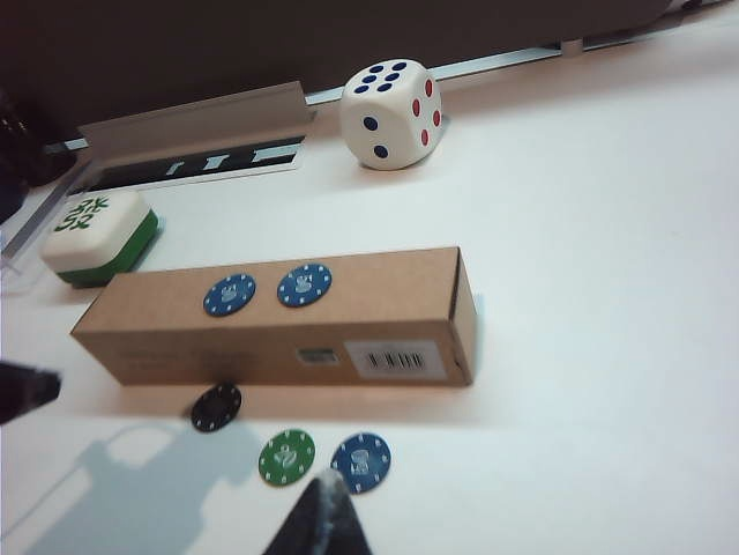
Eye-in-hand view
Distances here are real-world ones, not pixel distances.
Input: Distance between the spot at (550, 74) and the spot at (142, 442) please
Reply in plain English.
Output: distance from the spot at (550, 74) to the spot at (142, 442) is roughly 548 mm
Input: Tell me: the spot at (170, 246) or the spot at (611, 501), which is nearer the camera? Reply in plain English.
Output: Of the spot at (170, 246) and the spot at (611, 501), the lower depth value goes to the spot at (611, 501).
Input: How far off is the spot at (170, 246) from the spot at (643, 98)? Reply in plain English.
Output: Straight-line distance, the spot at (643, 98) to the spot at (170, 246): 507 mm.
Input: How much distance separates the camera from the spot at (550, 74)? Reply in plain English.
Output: The distance between the lens and the spot at (550, 74) is 594 mm.
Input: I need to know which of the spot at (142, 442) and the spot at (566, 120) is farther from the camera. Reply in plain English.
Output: In terms of distance to the camera, between the spot at (142, 442) and the spot at (566, 120) the larger belongs to the spot at (566, 120).
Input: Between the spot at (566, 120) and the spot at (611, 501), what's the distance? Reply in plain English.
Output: The segment joining the spot at (566, 120) and the spot at (611, 501) has a length of 374 mm.
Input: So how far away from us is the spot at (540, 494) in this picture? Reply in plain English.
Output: In this image, the depth of the spot at (540, 494) is roughly 285 mm.
